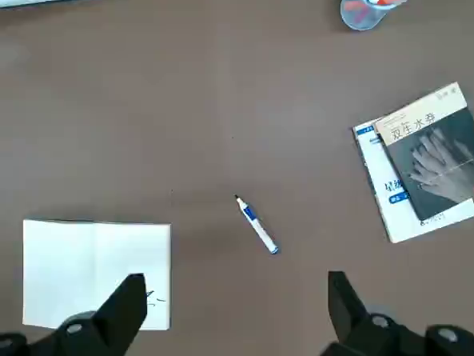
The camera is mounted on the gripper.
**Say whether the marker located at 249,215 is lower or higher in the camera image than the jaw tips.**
higher

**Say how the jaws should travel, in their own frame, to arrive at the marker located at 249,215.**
left 0.7 centimetres, then down 9.2 centimetres, then forward 43.3 centimetres

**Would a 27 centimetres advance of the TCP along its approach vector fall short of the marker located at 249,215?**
yes

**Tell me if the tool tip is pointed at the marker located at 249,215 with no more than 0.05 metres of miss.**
no

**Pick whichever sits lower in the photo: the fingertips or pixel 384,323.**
pixel 384,323

